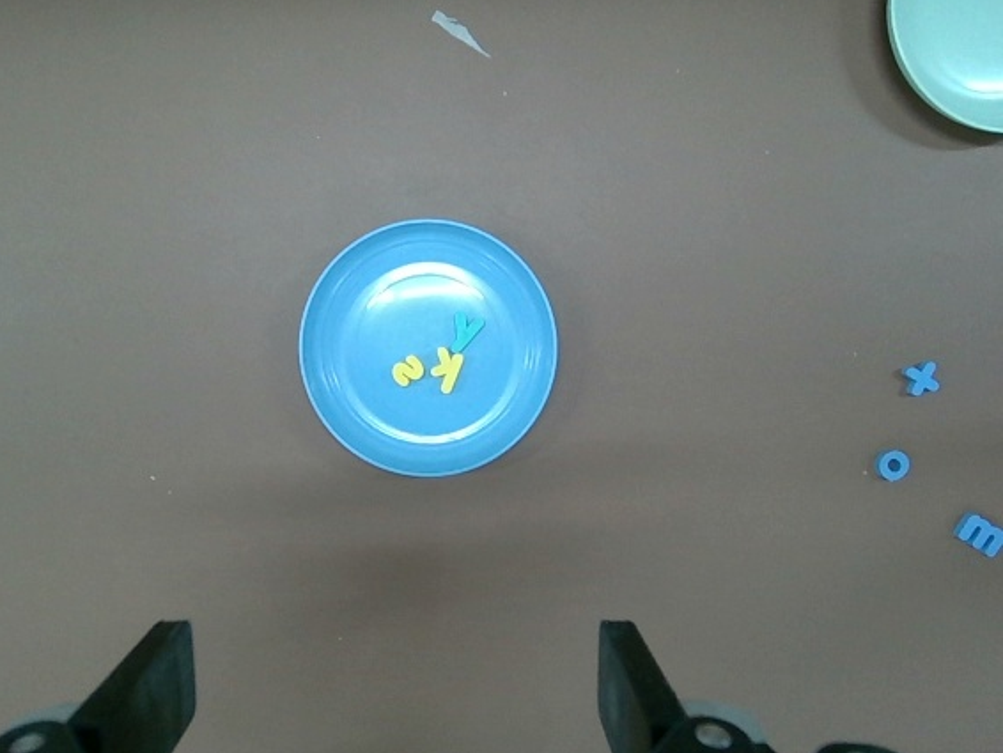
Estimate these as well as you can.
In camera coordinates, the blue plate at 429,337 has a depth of 543 mm.
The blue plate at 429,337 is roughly 197 mm across.
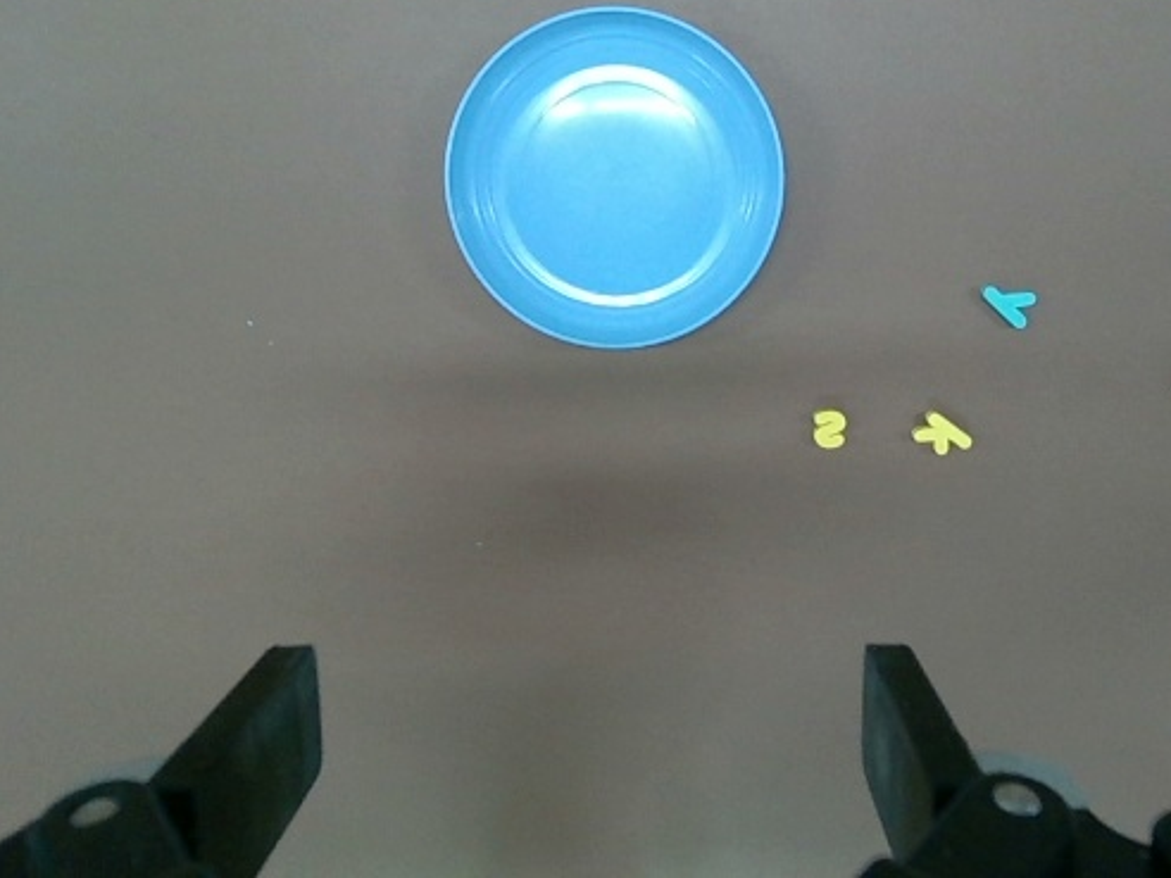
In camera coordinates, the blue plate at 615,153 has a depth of 551 mm.
